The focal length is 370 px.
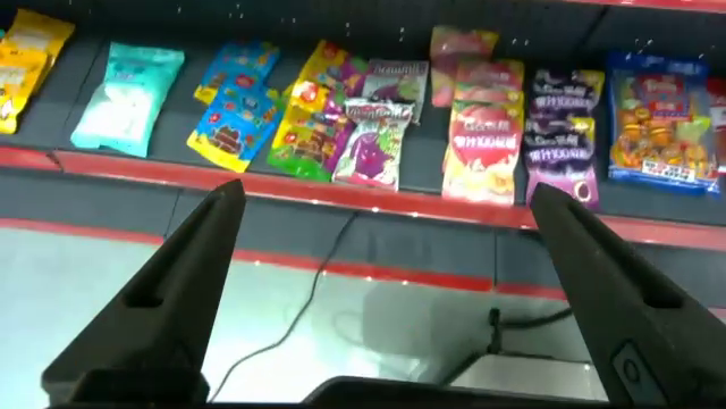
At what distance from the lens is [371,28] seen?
66.3cm

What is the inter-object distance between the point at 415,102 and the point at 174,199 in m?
0.738

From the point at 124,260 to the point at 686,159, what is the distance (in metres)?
1.246

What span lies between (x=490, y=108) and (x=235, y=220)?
563 millimetres

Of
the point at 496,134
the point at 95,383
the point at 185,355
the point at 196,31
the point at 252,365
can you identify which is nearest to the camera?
the point at 95,383

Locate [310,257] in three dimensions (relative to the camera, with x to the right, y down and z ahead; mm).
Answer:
(-132, 110, 944)

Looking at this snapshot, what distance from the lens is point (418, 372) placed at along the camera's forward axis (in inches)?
38.00

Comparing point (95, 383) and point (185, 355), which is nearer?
point (95, 383)

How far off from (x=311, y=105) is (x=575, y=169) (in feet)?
1.427

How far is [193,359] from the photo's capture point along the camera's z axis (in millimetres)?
88

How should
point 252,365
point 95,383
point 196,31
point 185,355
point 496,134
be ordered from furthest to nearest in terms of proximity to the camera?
1. point 252,365
2. point 196,31
3. point 496,134
4. point 185,355
5. point 95,383

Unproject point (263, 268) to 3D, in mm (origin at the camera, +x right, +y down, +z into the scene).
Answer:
(-265, 148, 1006)

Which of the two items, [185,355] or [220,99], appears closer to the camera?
[185,355]

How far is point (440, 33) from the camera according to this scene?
647 millimetres

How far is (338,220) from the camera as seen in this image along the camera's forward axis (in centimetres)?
97.0

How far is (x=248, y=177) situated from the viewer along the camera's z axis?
622mm

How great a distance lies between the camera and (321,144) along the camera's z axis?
1.992 feet

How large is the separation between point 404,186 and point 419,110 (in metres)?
0.134

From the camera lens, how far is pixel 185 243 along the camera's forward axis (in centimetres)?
9.5

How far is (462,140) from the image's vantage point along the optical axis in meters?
0.590

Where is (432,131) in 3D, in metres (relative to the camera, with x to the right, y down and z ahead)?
(0.116, -0.136, 0.626)

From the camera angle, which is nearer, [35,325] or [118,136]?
[118,136]
